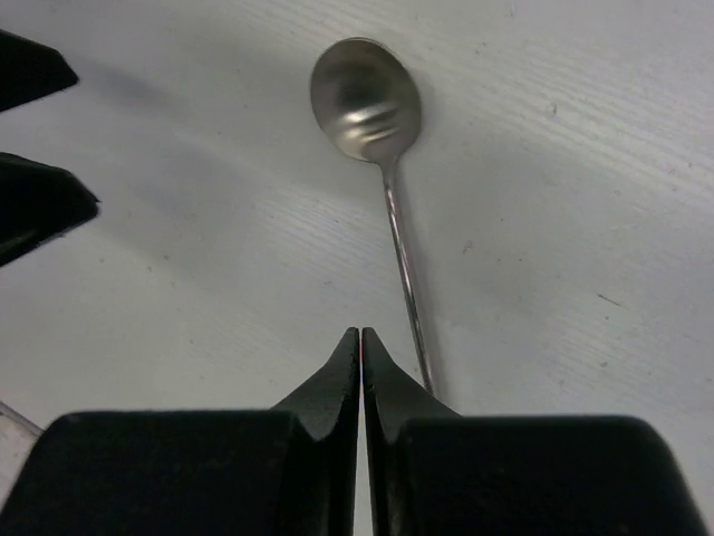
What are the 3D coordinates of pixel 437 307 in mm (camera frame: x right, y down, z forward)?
(34, 16, 210)

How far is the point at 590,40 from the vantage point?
16.4 cm

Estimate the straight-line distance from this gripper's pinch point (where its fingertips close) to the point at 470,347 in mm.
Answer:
81

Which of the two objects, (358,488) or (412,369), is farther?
(412,369)

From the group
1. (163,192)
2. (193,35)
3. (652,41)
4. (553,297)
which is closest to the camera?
(652,41)

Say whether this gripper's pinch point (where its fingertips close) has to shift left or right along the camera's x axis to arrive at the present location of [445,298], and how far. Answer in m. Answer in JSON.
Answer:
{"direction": "right", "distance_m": 0.039}

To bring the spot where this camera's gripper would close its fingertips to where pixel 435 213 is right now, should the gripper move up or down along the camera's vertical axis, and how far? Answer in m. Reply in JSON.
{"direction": "up", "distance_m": 0.045}

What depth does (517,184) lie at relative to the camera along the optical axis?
185mm

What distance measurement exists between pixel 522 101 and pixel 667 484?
174 mm

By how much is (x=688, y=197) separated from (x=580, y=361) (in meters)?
0.080

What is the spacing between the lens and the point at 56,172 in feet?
0.304

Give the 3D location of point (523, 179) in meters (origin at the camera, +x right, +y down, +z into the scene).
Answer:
(0.066, -0.040, 0.184)

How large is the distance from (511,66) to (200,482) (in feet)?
0.617

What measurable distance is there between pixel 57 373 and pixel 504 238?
1.041 ft

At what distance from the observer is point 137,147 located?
0.240 metres

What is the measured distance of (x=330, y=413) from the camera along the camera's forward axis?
7.8 cm

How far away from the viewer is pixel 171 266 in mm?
253

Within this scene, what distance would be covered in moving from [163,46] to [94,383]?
22.4 cm

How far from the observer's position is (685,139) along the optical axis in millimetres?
163

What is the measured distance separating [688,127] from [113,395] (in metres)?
0.352

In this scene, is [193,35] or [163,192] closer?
[193,35]

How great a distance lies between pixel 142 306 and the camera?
269 millimetres

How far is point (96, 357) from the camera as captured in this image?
0.293 meters

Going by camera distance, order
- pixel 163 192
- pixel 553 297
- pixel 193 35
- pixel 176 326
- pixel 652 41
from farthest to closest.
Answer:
pixel 176 326 > pixel 163 192 > pixel 193 35 > pixel 553 297 > pixel 652 41

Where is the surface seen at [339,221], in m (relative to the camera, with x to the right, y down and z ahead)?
(-0.013, -0.026, 0.214)

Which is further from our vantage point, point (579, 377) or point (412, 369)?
point (412, 369)

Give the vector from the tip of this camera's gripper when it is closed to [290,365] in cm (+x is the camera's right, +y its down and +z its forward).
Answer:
(-4.1, 3.3, 9.6)
